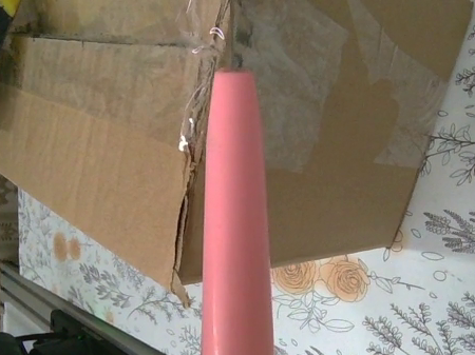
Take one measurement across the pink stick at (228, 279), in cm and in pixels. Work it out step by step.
Actual size ≈ 1.1 cm
Edge pixels: (204, 279), (269, 279)
Apparent size = 269 - 204 = 65 px
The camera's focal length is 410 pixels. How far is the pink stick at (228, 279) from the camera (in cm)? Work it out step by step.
Distance from the camera = focal length × actual size / apparent size = 410 × 1.1 / 65 = 6.9 cm
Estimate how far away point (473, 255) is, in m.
0.211
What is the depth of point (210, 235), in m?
0.073
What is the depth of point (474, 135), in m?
0.207
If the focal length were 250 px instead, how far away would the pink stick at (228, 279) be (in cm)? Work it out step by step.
Distance from the camera = focal length × actual size / apparent size = 250 × 1.1 / 65 = 4.2 cm
